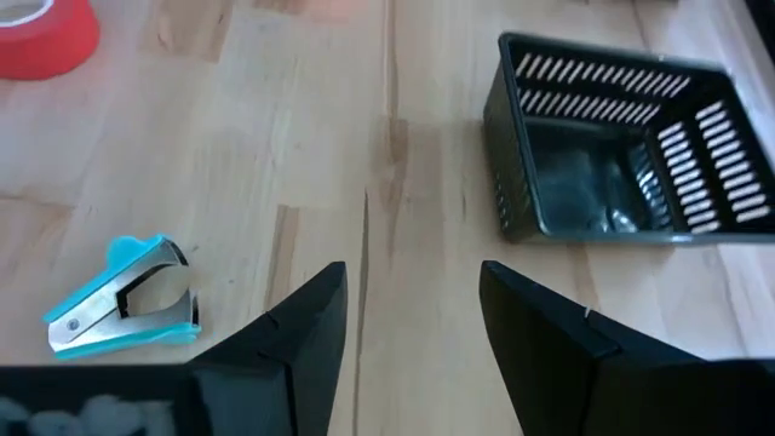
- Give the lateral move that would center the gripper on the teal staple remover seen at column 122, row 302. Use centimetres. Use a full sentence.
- Laterally, the teal staple remover seen at column 122, row 302 lies away from the gripper tips by 11.6 centimetres left.
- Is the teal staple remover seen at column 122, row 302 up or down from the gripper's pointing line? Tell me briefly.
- It's down in the gripper's frame.
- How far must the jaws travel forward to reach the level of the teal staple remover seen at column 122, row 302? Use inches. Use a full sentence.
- In the gripper's forward direction, the gap from the tips to the teal staple remover seen at column 122, row 302 measures 1.5 inches.
